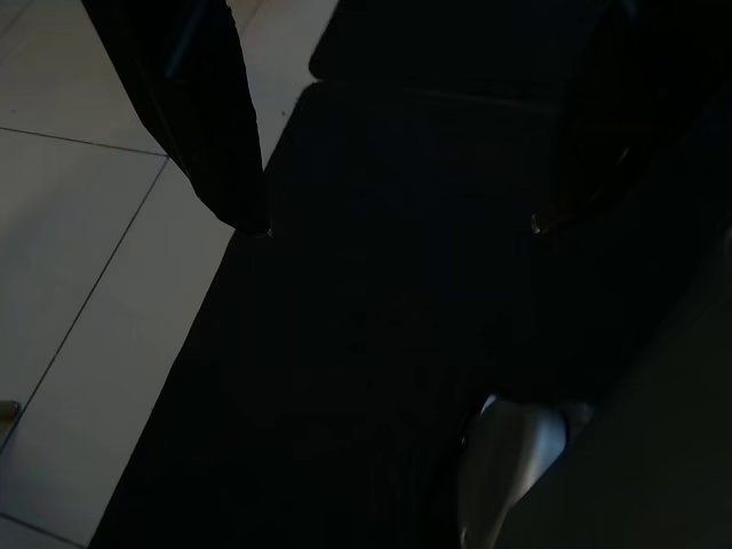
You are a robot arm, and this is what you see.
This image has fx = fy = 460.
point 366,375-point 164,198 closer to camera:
Point 366,375.
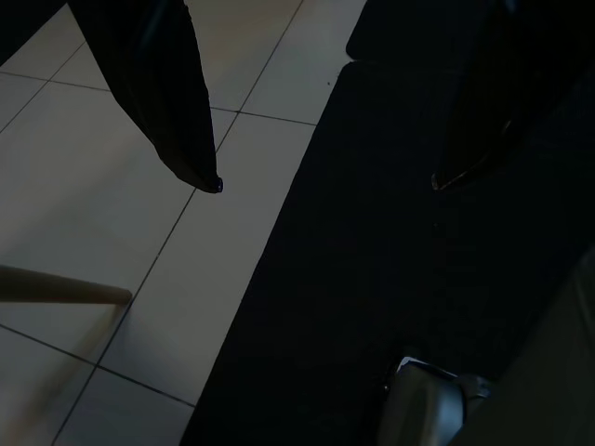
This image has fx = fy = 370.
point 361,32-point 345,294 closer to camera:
Point 345,294.
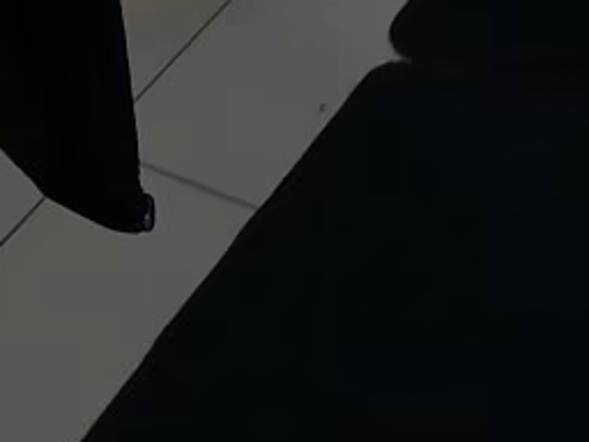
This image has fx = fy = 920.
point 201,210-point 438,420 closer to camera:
Point 438,420.
